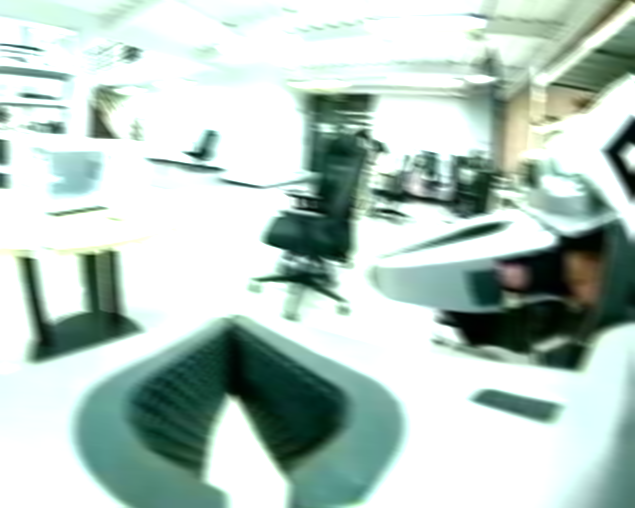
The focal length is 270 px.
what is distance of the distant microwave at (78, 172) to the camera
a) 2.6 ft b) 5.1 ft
a
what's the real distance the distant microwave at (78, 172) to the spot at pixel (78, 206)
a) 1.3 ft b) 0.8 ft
b
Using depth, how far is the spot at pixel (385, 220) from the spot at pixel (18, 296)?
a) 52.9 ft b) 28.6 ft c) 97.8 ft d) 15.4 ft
d
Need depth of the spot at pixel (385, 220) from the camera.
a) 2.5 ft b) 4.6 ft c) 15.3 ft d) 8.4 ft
c
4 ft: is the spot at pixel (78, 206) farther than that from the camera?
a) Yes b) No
b
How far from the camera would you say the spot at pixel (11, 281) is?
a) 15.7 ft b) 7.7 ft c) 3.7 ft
c
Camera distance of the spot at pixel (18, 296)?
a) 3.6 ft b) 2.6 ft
a
